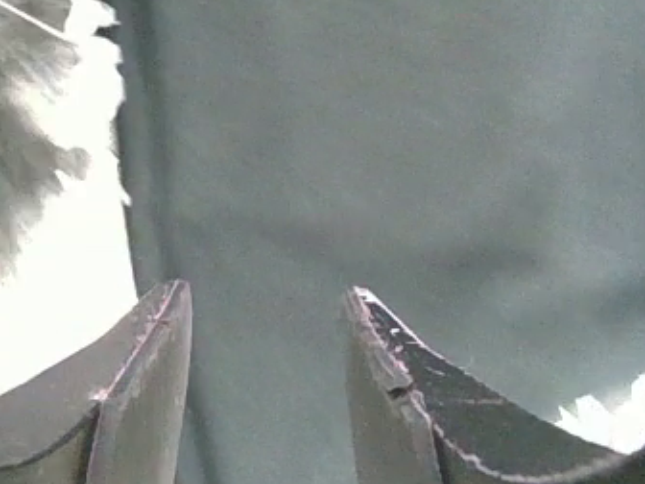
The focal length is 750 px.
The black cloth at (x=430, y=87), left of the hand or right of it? Right.
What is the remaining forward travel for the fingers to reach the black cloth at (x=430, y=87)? About 13.9 cm.
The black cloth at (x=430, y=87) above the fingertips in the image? Yes.
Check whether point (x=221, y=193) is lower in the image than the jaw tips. No.
